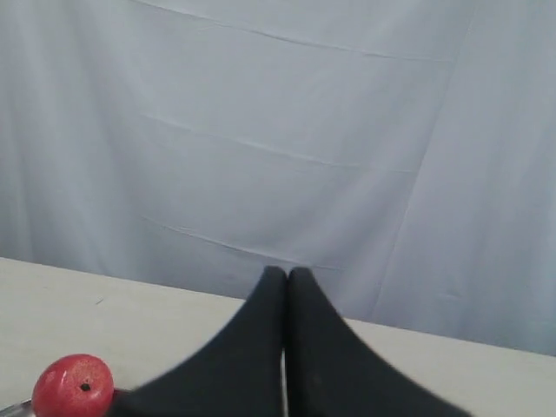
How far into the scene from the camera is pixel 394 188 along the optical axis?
0.905 meters

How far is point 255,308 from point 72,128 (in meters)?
0.969

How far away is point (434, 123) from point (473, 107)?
72 millimetres

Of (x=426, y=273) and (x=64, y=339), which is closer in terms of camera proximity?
(x=64, y=339)

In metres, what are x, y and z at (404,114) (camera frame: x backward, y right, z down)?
(-0.839, 0.249, -0.149)

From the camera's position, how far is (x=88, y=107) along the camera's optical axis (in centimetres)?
91.9

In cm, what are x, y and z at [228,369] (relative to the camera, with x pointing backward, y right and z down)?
(-6.7, -0.8, 2.8)

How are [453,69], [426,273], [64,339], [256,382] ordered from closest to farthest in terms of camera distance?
[256,382] → [64,339] → [453,69] → [426,273]

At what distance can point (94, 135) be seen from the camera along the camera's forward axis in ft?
3.094

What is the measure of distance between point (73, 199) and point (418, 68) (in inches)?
31.53

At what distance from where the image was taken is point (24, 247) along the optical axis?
1.055 metres

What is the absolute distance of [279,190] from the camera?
947mm

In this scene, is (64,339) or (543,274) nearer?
(64,339)

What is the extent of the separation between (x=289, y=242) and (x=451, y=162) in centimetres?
39.0

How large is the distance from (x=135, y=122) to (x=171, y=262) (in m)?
0.353

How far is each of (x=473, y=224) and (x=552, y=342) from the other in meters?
0.307

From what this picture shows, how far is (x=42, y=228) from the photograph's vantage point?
3.394 ft

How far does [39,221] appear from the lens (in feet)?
3.378

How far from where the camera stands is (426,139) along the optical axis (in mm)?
851

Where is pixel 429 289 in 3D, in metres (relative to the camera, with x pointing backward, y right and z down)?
(-0.978, 0.347, 0.226)

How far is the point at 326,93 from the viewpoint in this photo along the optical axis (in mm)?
847

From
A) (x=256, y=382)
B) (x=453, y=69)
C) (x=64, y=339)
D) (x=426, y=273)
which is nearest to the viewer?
(x=256, y=382)
